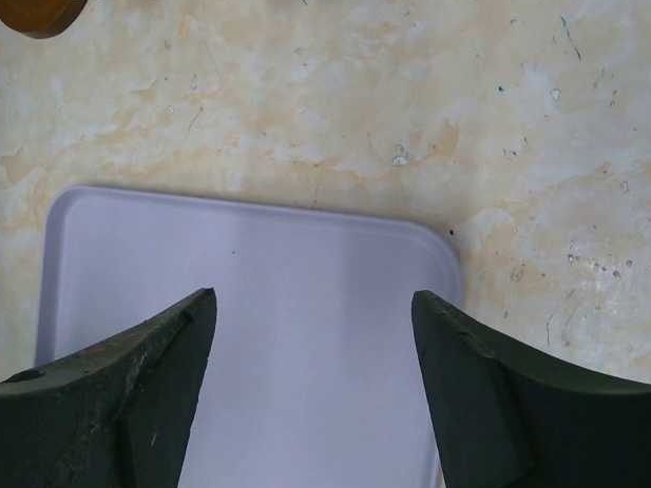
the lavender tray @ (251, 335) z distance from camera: 26.5 cm.
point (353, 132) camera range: 24.3 cm.
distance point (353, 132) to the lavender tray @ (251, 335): 14.2 cm.
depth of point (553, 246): 20.7 cm.
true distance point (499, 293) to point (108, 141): 29.1 cm.
